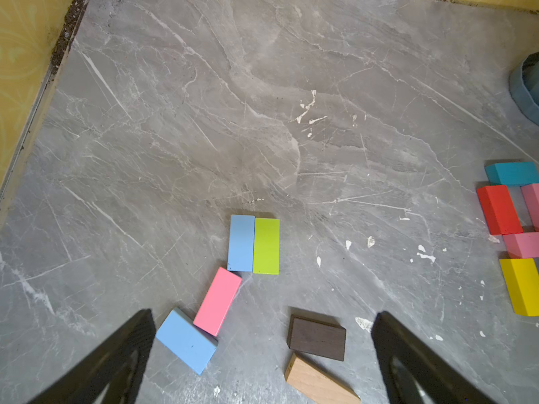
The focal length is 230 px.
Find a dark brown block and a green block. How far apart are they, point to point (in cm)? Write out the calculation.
Dark brown block: pixel (316, 338), depth ~ 24.2 cm
Green block: pixel (265, 245), depth ~ 26.4 cm
Offset in the image plane ~ 10.4 cm
Depth offset = 26.4 - 24.2 = 2.2 cm
Straight-line distance = sqrt(offset in the image plane**2 + depth offset**2) = sqrt(10.4**2 + 2.2**2) = 10.6 cm
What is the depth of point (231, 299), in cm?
24.7
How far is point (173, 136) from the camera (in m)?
0.310
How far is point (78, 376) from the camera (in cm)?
6.5
